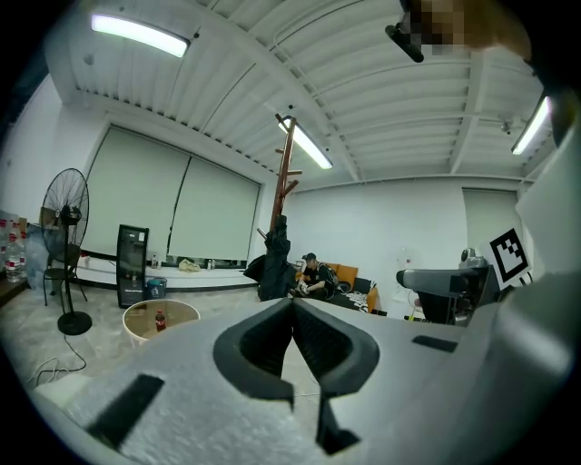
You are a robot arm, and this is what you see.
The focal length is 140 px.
The spot at pixel (201, 134) sits 2.05 metres from the camera.
The spot at pixel (321, 197) sits 3.49 metres from the camera.
The spot at pixel (323, 268) sits 2.25 metres from the camera.
The spot at pixel (235, 207) sits 3.01 metres from the camera.
The spot at pixel (398, 219) sits 2.24 metres from the camera.
The spot at pixel (388, 276) sits 2.15 metres from the camera.
